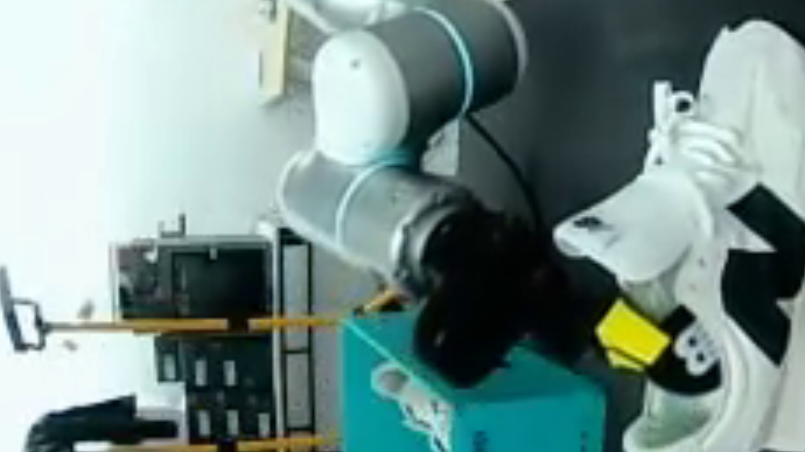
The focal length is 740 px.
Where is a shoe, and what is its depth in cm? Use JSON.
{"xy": [719, 240], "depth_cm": 42.0}
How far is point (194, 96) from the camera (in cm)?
305.7
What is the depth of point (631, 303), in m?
0.448
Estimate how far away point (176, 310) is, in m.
2.763
